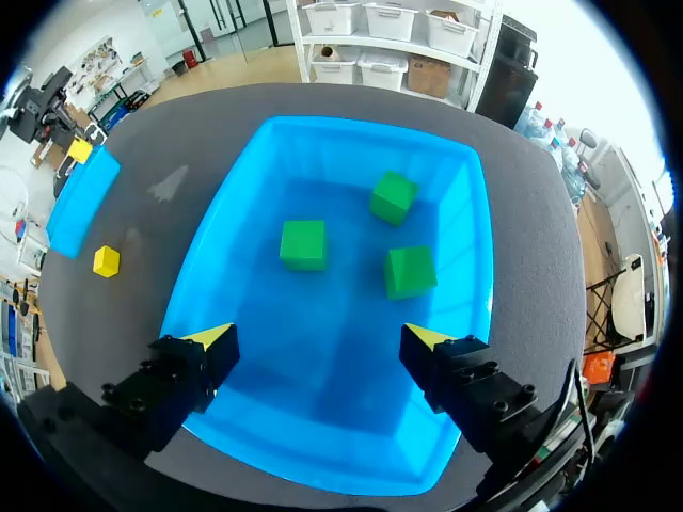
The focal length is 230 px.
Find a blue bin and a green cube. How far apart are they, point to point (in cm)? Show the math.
Blue bin: pixel (318, 408), depth ≈ 13.7 cm
Green cube: pixel (304, 240), depth ≈ 15.4 cm
Gap in the image plane ≈ 12.4 cm
Depth gap = 15.4 - 13.7 = 1.7 cm
Total distance = √(gap in the image plane² + depth gap²) = √(12.4² + 1.7²) = 12.5 cm
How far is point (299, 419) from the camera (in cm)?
13.4
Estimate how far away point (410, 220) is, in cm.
18.6
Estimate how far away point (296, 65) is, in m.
1.749
